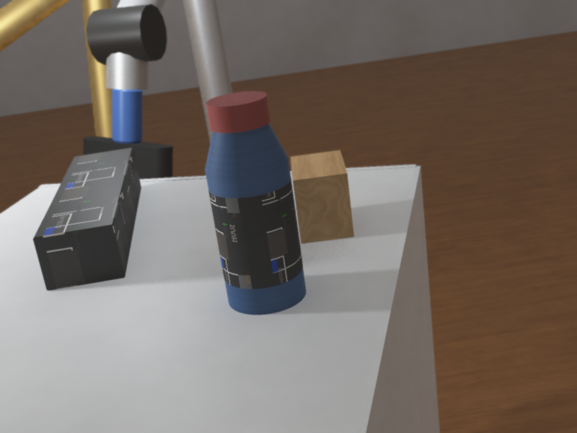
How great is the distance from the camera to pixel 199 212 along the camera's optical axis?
0.553 metres

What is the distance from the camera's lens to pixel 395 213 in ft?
1.652

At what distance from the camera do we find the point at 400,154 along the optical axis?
2.494m

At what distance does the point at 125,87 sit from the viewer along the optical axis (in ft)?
3.341

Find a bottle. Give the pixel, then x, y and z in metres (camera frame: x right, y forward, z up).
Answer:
(253,206), at (-0.017, 0.376, 0.005)

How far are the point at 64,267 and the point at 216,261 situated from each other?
0.292 feet

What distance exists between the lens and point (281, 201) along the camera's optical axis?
1.254 ft

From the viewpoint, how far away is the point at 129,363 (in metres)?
0.370

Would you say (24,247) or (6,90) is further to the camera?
(6,90)

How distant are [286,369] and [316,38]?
376.6 cm

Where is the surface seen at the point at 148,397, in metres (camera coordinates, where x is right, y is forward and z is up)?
(-0.061, 0.340, -0.080)

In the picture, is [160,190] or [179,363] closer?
[179,363]

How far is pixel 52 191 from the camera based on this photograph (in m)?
0.648

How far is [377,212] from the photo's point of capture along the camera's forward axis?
509 millimetres

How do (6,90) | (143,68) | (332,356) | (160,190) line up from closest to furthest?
(332,356) < (160,190) < (143,68) < (6,90)

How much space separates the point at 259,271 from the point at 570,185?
6.013ft

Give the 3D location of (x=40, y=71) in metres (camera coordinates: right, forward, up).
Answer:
(-1.250, 3.907, 0.733)

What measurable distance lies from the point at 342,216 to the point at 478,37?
382.9 centimetres
